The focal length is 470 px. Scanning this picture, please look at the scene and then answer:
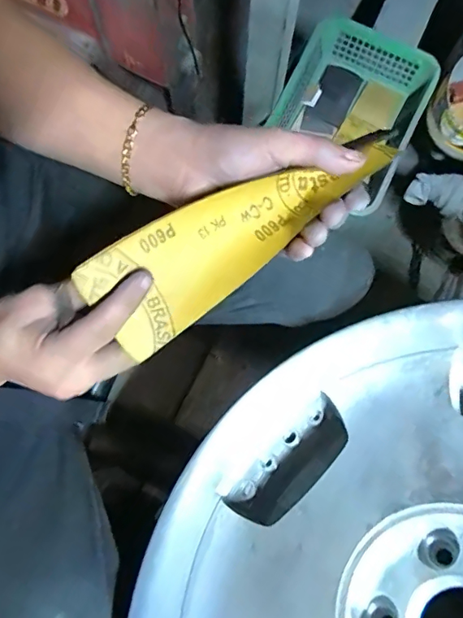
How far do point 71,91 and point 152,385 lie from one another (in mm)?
644

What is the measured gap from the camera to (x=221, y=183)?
31.0cm

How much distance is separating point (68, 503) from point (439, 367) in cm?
36.5

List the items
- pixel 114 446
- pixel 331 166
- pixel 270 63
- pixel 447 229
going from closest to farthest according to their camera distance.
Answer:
pixel 331 166 < pixel 270 63 < pixel 447 229 < pixel 114 446

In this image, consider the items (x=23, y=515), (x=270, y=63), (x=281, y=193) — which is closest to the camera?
(x=281, y=193)

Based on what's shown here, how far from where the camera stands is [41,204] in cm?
41.6

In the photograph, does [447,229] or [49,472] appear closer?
[49,472]

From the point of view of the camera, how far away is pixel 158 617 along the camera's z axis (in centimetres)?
40.2

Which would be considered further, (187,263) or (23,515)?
(23,515)

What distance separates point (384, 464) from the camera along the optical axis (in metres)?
0.393

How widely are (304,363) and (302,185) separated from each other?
0.220 metres

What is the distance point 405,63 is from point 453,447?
2.161 feet

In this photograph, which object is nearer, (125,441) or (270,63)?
(270,63)

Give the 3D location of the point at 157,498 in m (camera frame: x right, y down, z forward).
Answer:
(-0.136, 0.350, 0.863)

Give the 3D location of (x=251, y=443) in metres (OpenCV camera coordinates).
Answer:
(0.021, 0.141, 0.489)

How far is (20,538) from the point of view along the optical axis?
38.7 centimetres

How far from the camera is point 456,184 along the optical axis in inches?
27.63

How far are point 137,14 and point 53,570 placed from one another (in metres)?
0.732

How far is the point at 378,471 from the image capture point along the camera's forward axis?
0.393m

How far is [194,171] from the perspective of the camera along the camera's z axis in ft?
1.025

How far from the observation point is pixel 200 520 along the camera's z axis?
45.7cm

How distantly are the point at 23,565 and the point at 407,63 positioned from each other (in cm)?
86.1

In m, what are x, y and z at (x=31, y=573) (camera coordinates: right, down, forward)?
(-0.170, 0.225, 0.396)
